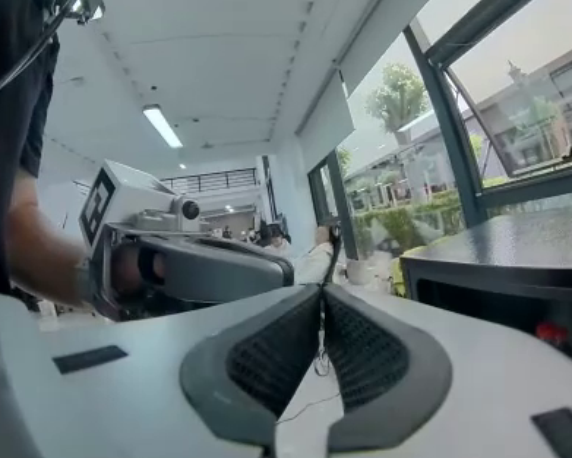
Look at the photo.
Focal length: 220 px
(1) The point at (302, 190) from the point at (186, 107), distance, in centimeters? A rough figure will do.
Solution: roughly 204 centimeters
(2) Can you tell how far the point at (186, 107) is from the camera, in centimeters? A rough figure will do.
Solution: About 257 centimeters.
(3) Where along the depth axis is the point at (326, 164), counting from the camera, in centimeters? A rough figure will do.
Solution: It's roughly 266 centimeters from the lens.
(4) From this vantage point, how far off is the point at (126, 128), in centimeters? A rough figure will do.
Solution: Estimated at 267 centimeters.
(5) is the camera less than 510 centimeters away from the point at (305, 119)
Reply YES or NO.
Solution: YES
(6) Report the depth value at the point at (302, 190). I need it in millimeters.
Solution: 3341 millimeters or so.
